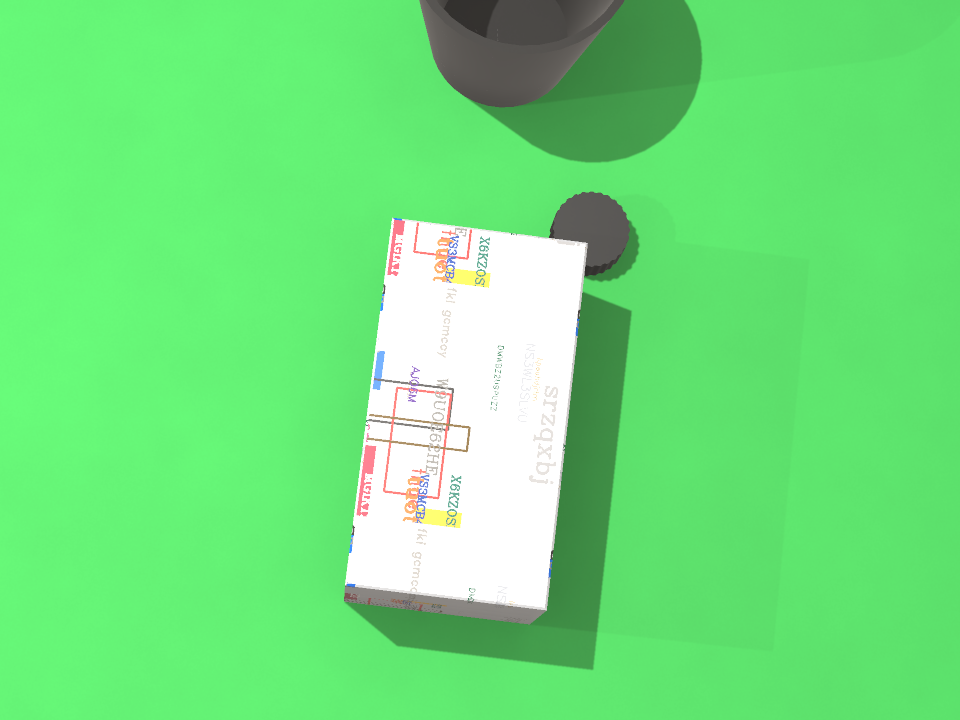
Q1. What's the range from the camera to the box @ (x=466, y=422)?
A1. 30 inches, roughly.

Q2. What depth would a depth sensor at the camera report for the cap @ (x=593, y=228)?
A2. Around 33 inches.

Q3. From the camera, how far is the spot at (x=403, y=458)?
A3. That's 30 inches.

